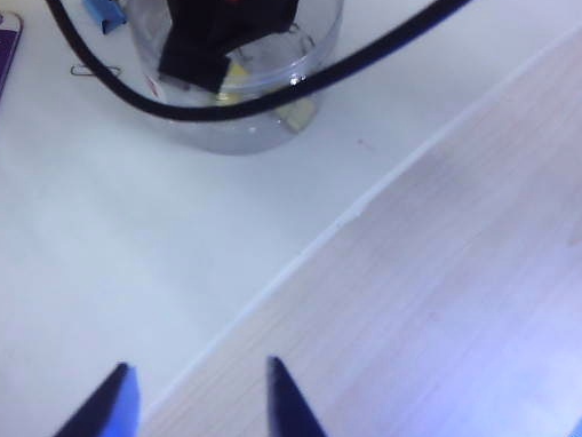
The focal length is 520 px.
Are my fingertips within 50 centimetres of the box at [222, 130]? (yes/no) yes
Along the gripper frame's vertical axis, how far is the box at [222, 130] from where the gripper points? down 3.7 centimetres
